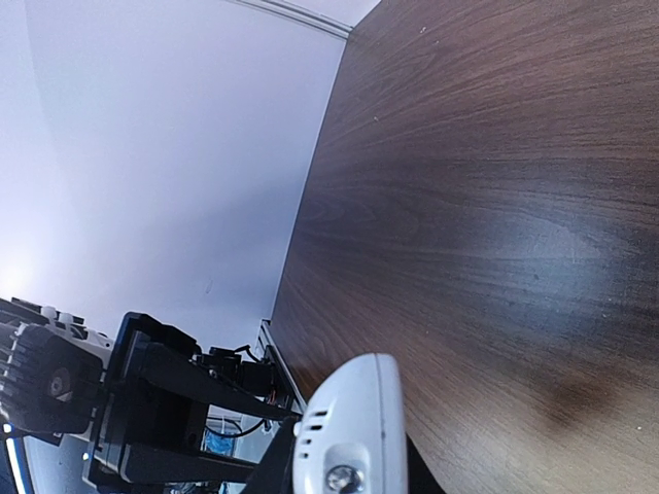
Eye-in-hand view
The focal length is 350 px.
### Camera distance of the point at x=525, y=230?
The point at x=525, y=230 has a depth from the camera of 200 mm.

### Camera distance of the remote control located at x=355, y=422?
The distance from the camera to the remote control located at x=355, y=422 comes out to 68 mm.

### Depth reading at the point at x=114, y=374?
The z-distance from the camera to the point at x=114, y=374 is 143 mm.

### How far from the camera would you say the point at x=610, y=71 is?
Measured from the camera, the point at x=610, y=71 is 147 mm away.

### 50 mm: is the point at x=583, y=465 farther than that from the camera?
Yes.

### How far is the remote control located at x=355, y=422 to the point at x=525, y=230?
The 3D distance between the remote control located at x=355, y=422 and the point at x=525, y=230 comes to 183 mm.

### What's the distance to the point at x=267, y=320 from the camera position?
By my estimate, the point at x=267, y=320 is 785 mm from the camera.

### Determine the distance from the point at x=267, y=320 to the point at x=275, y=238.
From the point at x=267, y=320 to the point at x=275, y=238 it is 193 mm.

